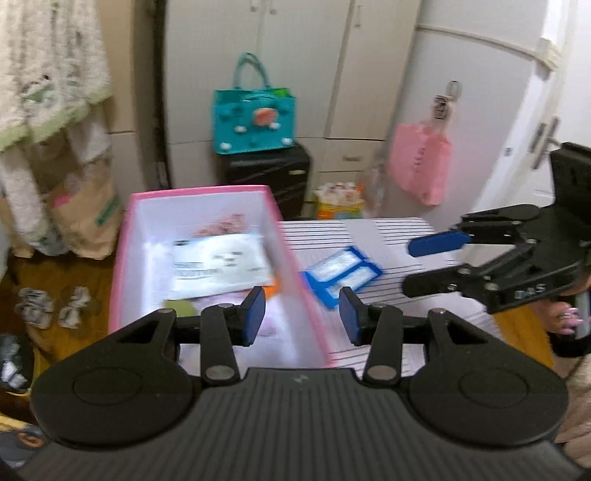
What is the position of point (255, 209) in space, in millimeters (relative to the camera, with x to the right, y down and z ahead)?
(-70, -29, 443)

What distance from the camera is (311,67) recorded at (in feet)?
3.285

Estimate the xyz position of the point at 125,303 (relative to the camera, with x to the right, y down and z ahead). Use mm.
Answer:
(-194, 84, 256)

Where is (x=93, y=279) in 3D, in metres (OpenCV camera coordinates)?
(-0.993, 0.248, 1.049)

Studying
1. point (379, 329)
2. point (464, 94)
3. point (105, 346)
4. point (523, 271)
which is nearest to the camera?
point (105, 346)

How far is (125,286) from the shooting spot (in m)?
0.269

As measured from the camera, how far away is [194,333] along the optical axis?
0.292ft

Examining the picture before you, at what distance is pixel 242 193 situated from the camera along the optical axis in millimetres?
419

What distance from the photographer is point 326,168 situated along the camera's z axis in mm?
1394

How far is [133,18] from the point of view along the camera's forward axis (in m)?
0.705

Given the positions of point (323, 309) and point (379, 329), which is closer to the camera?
point (379, 329)

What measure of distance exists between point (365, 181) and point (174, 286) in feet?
4.211

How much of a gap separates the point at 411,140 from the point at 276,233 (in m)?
0.946

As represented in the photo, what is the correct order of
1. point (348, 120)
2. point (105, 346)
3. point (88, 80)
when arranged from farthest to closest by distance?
point (348, 120), point (88, 80), point (105, 346)

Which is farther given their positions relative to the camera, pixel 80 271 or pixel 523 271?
pixel 80 271

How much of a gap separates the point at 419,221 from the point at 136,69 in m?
1.207

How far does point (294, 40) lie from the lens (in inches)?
35.43

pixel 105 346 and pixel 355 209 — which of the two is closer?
pixel 105 346

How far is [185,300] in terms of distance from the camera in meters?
0.332

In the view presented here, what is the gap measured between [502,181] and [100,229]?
1563mm

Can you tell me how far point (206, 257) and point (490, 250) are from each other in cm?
115.0

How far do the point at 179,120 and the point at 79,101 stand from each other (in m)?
0.432

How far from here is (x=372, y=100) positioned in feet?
3.894
